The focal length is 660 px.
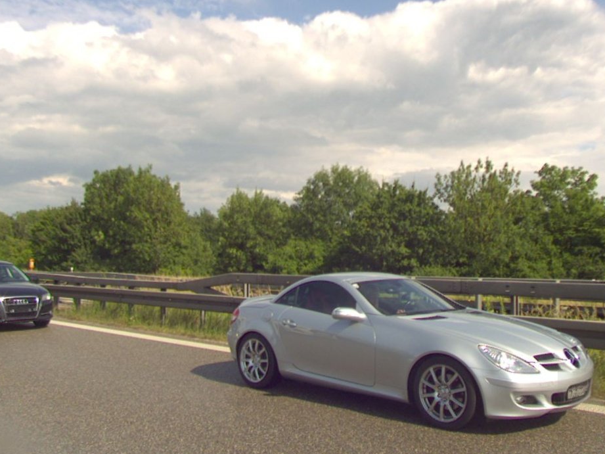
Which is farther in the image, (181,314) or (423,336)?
(181,314)

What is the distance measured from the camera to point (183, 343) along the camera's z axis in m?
11.0

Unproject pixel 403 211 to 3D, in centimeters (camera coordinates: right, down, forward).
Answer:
(597, -85, 3899)

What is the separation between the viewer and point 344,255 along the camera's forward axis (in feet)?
143

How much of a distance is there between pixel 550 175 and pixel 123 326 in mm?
40706

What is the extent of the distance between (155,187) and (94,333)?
172ft

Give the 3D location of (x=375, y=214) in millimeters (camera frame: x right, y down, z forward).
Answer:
(4386, -724, 39692)

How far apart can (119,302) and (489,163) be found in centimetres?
2963

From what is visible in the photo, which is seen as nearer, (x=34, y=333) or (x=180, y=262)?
(x=34, y=333)

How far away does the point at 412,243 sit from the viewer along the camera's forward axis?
41.0 metres

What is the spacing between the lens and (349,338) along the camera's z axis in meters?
6.22

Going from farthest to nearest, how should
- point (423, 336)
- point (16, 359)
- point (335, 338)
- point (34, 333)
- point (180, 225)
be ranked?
point (180, 225), point (34, 333), point (16, 359), point (335, 338), point (423, 336)

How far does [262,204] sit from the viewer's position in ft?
168

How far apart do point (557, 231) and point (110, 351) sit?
3229 centimetres

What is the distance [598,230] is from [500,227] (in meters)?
4.85

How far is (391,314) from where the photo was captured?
6.38 m

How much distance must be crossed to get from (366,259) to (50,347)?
98.3ft

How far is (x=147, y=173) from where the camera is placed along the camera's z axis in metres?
64.3

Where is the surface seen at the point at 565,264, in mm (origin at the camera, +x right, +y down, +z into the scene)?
(13950, 1943, 35091)

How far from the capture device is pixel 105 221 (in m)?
70.0

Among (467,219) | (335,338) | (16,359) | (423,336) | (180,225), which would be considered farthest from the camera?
(180,225)

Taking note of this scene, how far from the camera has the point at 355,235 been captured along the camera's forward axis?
1573 inches

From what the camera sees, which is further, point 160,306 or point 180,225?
point 180,225
